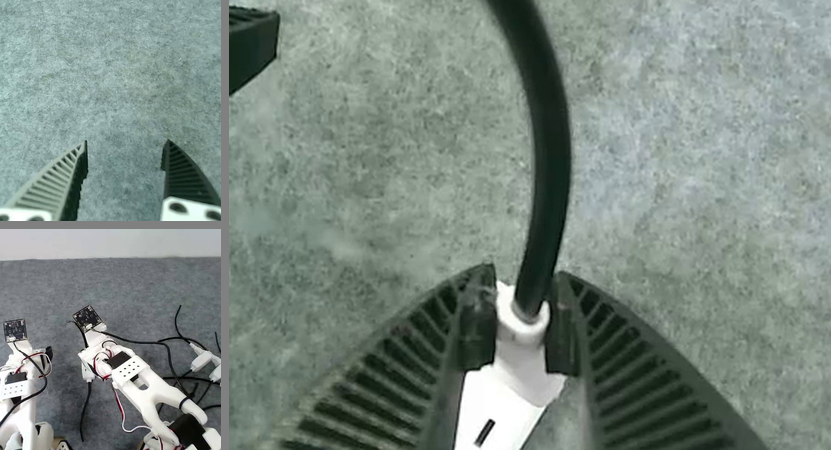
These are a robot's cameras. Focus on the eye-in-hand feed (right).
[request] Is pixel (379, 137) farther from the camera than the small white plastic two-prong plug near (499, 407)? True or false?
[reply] True.
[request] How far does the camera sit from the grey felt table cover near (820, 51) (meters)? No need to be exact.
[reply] 0.19
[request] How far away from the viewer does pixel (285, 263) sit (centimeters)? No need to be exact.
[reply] 19
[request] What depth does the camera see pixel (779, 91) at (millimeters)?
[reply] 189
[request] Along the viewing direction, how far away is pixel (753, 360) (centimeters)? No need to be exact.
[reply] 18
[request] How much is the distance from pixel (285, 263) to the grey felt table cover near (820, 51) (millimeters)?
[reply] 165
